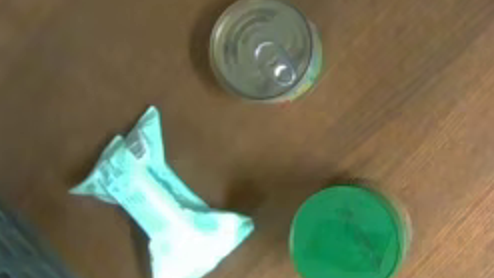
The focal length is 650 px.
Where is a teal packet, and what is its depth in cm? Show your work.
Location: (193, 231)
Edges: (108, 147), (211, 270)
Size in the image = sqrt((211 - 108)^2 + (270 - 147)^2) = 160 px
Real size ≈ 11.4 cm
Depth = focal length * real size / size in the image = 650 * 11.4 / 160 = 46.3 cm
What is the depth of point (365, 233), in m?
0.374
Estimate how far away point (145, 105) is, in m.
0.499
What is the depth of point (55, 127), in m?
0.511
